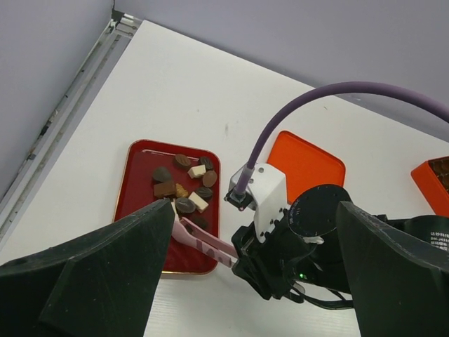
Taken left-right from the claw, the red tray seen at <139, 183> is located 216 millimetres to the left.
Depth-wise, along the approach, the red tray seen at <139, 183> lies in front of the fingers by 232 millimetres.
